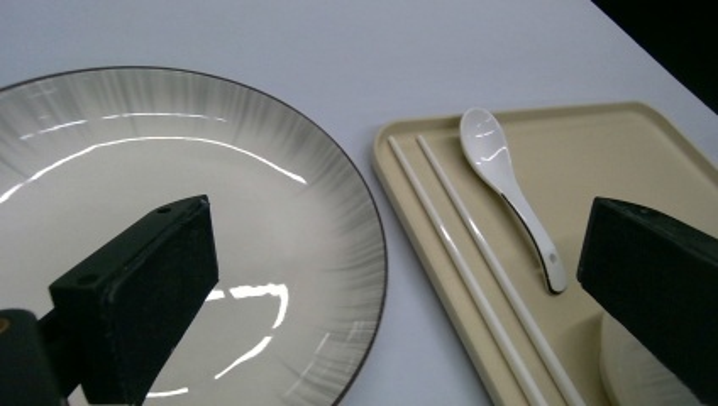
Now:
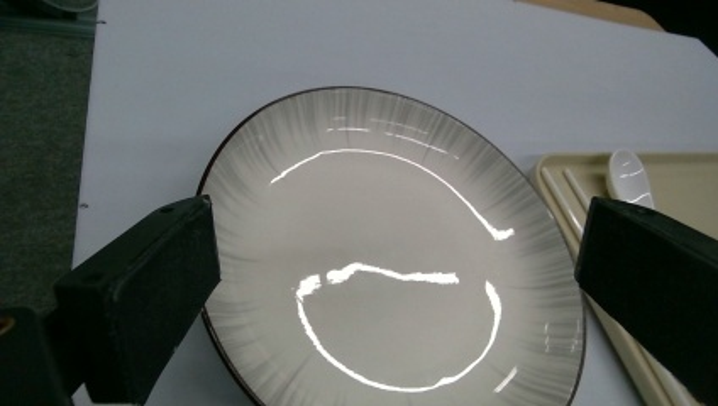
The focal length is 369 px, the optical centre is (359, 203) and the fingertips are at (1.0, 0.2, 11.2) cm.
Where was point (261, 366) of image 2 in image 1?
out of view
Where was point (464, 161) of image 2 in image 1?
[281, 136]
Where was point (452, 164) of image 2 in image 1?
[270, 141]
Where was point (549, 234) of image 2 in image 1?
[365, 206]
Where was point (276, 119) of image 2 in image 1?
[11, 113]
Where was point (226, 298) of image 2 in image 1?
out of view
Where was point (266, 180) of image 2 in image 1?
[6, 186]
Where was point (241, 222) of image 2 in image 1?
out of view
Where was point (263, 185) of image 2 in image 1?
[3, 192]
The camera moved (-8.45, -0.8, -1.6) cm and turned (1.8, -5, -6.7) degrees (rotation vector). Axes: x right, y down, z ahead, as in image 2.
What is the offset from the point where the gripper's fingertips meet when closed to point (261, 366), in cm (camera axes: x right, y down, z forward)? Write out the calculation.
In image 1: out of view, so can't triangulate
Estimated depth ≈ 12.9 cm
Right of the camera = (x - centre x) * depth / focal length = (261 - 359) * 12.9 / 369 = -3.4 cm
Down from the camera = (y - centre y) * depth / focal length = (366 - 203) * 12.9 / 369 = 5.7 cm
Offset = (right, down, depth) - fingertips = (-3.4, 5.7, 12.9) - (1.0, 0.2, 11.2) = (-4.4, 5.5, 1.7) cm
If I closed now, would that point be between the fingertips? no
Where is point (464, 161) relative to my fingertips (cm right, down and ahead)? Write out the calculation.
In image 1: (281, 136)
Lens distortion: small
With the camera's turn undone = (281, 136) rotated by (-1.8, 5, 6.7) degrees = (322, 142)
Shift in x = 322 - 464 = -142 px
Pixels from centre = 322 - 359 = -37 px
Depth = (focal length * move right - pixels from centre * move ahead) / shift = (369 * (-8.45) - (-37) * (-1.6)) / (-142) = (-3118.05 - 59.2) / (-142) = -3177.25 / (-142) = 22.4 cm
Right of the camera = (x - centre x) * depth / focal length = (464 - 359) * 22.4 / 369 = 6.4 cm
Down from the camera = (y - centre y) * depth / focal length = (161 - 203) * 22.4 / 369 = -2.5 cm
Offset = (right, down, depth) - fingertips = (6.4, -2.5, 22.4) - (1.0, 0.2, 11.2) = (5.4, -2.7, 11.2) cm
If I closed now, would that point be between the fingertips? no
